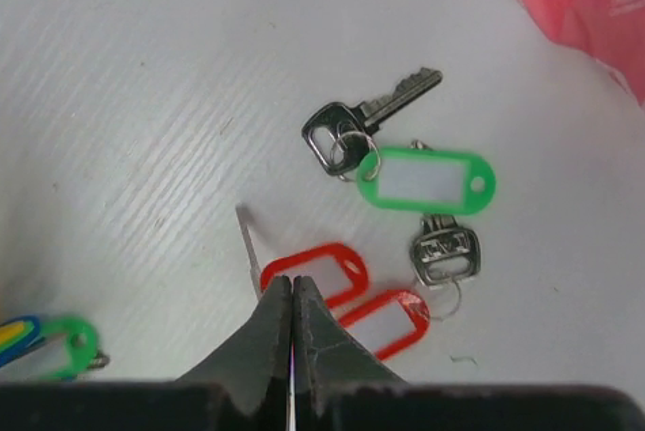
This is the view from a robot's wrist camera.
Query: Fingers open to 0.99 cm. Is the green-tagged key seen at 416,180 narrow enough for them?
Result: No
Query: The green-tagged key seen at 416,180 needs to end up where the red-tagged key seen at 389,322 is; how far left/right, up/down and forward/back should it go by the camera's axes? Roughly is fine.
Result: Left: 1 cm, down: 5 cm, forward: 1 cm
